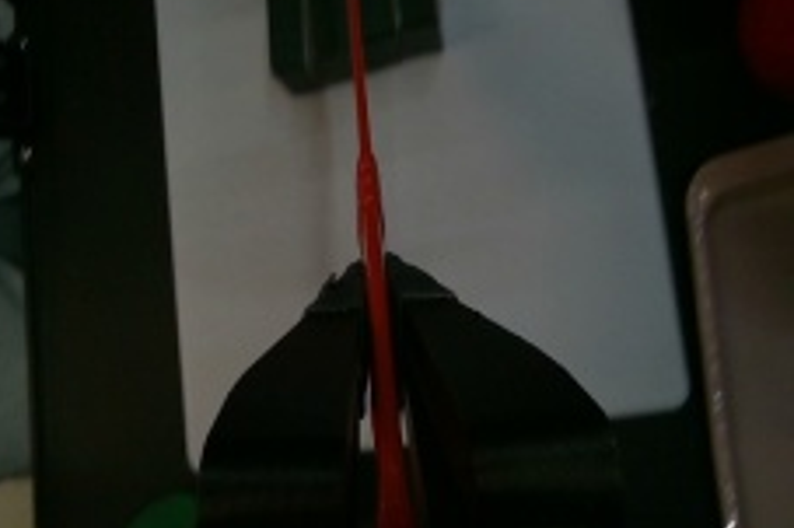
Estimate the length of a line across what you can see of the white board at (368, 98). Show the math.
Real size ≈ 26.9 cm
Opposite edges: (167, 119), (634, 72)
Size in the image = sqrt((634 - 167)^2 + (119 - 72)^2) = 469 px
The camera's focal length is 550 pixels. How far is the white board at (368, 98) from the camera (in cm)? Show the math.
Distance from the camera = focal length * real size / size in the image = 550 * 26.9 / 469 = 31.5 cm
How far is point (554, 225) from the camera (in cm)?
28.3
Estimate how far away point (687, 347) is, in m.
0.264
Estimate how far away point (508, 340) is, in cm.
9.4
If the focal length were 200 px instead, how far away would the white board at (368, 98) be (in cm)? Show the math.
Distance from the camera = focal length * real size / size in the image = 200 * 26.9 / 469 = 11.5 cm
